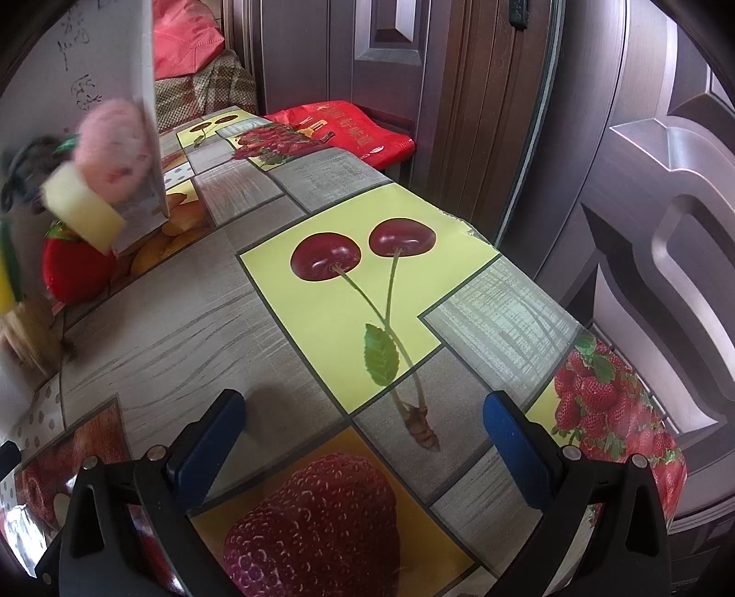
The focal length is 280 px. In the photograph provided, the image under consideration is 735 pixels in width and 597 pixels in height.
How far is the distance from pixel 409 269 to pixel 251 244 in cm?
9.9

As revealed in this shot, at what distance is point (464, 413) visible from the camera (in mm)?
107

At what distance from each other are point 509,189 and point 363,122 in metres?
0.421

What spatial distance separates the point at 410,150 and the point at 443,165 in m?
0.216

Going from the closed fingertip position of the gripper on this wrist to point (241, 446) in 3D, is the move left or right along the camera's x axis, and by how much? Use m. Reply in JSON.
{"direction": "left", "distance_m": 0.051}

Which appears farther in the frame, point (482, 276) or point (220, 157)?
point (220, 157)

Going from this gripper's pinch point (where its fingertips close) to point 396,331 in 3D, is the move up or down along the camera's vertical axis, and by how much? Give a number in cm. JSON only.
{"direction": "up", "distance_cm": 2.7}

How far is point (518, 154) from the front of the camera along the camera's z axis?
22.0cm

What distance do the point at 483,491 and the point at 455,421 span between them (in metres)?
0.033

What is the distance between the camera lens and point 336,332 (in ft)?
0.429

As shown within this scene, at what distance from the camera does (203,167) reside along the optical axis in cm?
23.9

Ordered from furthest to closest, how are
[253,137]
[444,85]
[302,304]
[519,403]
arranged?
[253,137] → [444,85] → [302,304] → [519,403]

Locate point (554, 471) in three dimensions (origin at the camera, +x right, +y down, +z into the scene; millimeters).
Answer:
(51, 44, 55)

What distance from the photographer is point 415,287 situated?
0.145 meters

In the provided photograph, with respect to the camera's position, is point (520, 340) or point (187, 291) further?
point (187, 291)

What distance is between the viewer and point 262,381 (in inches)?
4.52

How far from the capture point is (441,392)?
0.113 metres

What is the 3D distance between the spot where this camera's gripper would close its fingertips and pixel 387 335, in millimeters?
27

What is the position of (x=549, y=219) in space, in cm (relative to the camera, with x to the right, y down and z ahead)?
(26.3, -13.0, 32.8)

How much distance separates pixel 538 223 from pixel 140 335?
46.4cm

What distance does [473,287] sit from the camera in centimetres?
14.5

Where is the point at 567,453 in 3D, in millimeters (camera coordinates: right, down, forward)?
(60, 42, 60)

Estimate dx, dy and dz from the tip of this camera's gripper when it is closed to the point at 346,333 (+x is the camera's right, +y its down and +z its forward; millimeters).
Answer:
(-10, -26, 1)

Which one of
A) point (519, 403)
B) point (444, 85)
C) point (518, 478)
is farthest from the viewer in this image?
point (444, 85)

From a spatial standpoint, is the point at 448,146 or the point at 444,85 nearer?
the point at 444,85

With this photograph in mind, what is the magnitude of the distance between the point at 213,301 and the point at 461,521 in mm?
160

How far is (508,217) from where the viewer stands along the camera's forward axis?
0.283 meters
